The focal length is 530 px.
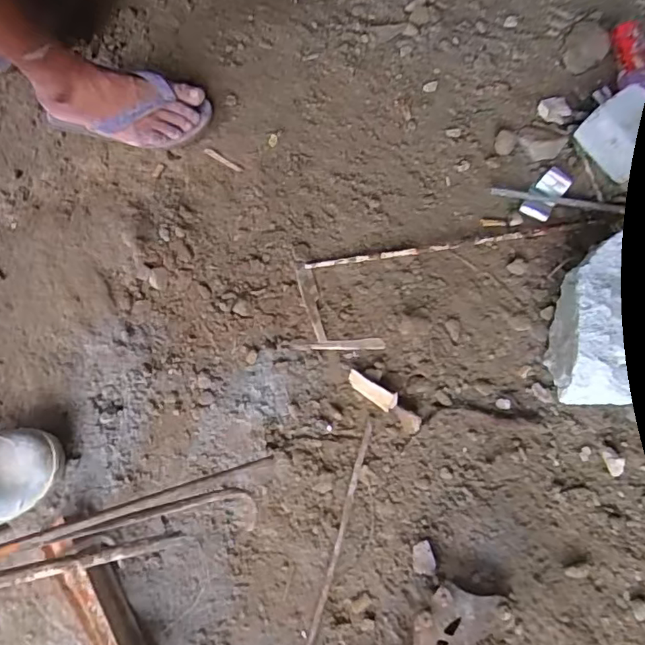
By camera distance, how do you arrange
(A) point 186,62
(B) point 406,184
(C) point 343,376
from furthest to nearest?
(A) point 186,62 > (B) point 406,184 > (C) point 343,376

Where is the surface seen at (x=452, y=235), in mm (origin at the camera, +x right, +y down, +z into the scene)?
(179, -119, 732)

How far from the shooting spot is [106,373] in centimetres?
66.9

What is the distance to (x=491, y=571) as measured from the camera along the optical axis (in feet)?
1.903

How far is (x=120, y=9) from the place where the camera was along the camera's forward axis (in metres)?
0.916

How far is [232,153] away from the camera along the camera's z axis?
805 mm

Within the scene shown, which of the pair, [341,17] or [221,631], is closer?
[221,631]

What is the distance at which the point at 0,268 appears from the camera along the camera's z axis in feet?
2.403

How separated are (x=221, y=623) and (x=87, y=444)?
25.8 centimetres

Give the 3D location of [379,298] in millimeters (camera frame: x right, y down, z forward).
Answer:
(75, -32, 705)

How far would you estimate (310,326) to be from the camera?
69.7cm

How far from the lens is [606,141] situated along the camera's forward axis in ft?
2.408

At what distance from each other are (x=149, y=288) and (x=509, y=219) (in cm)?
50.0

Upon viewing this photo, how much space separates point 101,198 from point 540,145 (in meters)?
0.645

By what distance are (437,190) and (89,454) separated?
22.76 inches

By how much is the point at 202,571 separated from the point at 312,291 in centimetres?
36.1

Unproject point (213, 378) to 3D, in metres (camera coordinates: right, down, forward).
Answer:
(-0.139, 0.072, 0.679)

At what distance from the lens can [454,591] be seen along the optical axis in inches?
21.36

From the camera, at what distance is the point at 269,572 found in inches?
23.42

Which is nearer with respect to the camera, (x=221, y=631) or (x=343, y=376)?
(x=221, y=631)

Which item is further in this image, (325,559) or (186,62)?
(186,62)

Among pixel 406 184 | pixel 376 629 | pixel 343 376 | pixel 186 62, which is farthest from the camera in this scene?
pixel 186 62

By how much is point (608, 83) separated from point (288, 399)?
0.686 m
